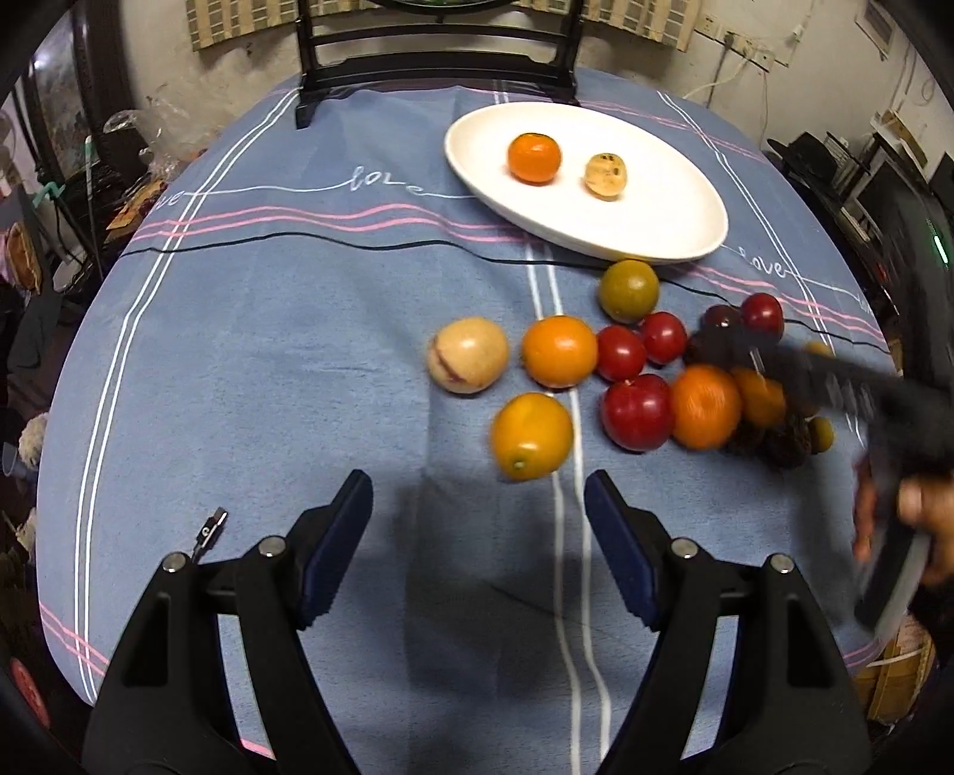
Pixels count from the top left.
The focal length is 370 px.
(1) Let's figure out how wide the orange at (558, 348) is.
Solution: 38mm
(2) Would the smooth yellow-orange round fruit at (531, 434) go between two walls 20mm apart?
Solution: no
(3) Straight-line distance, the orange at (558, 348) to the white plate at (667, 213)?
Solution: 213mm
